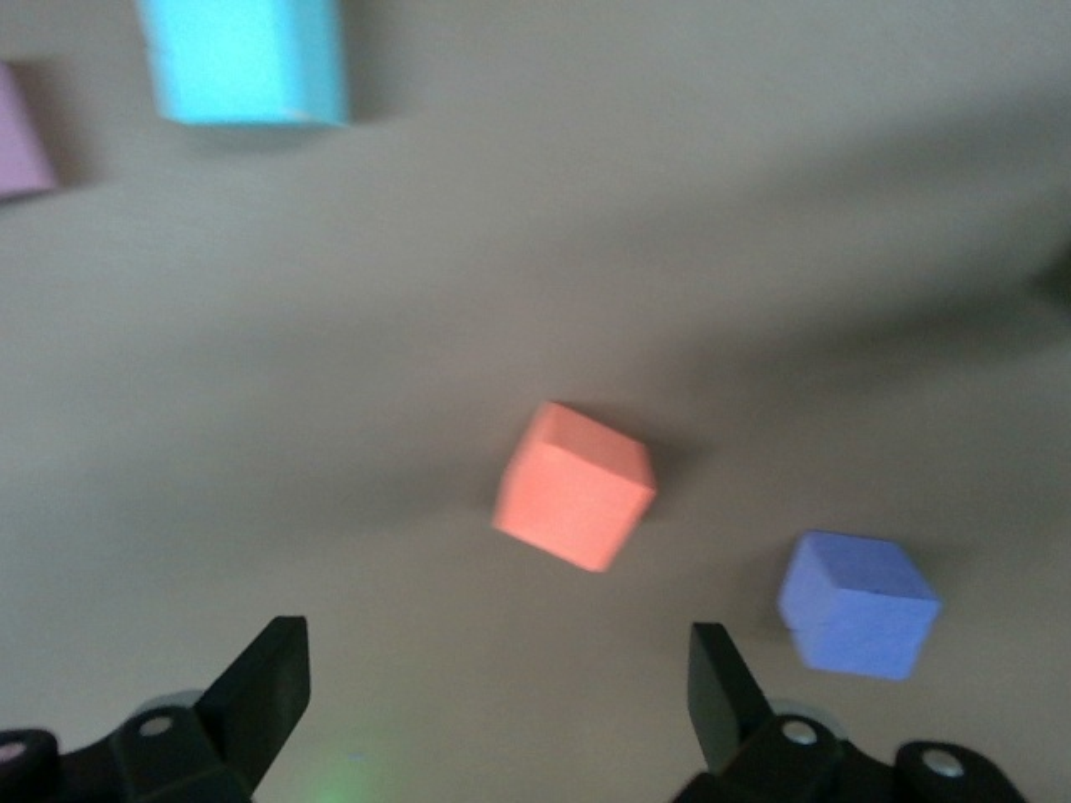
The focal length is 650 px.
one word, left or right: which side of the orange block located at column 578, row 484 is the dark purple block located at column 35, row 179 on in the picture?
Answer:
left
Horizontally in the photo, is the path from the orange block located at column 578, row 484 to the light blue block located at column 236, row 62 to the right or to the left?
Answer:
left
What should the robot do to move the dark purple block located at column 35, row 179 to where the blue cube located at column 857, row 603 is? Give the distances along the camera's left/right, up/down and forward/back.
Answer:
44.5 cm right, 23.1 cm down and 2.3 cm forward
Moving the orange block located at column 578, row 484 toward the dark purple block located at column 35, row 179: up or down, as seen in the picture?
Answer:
up
